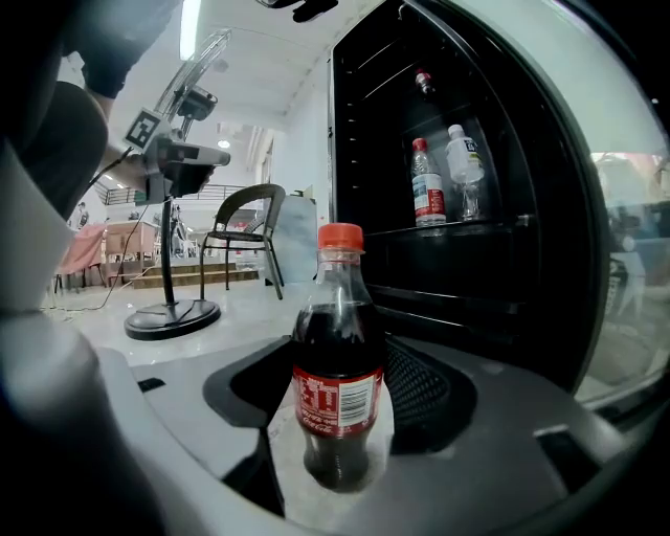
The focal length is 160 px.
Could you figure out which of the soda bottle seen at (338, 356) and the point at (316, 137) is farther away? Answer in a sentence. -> The more distant is the point at (316, 137).
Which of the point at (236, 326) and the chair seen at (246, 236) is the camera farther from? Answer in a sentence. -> It's the chair seen at (246, 236).
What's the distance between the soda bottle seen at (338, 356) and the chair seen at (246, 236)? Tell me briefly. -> Roughly 941 mm in a straight line.
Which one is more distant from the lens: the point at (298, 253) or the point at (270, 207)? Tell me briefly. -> Farther: the point at (298, 253)
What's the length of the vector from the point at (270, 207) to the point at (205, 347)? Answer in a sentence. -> That's roughly 804 mm.
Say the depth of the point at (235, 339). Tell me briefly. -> 391 mm from the camera.
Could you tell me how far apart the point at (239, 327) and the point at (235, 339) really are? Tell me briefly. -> Just about 99 mm.
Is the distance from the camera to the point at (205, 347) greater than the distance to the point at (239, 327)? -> nope
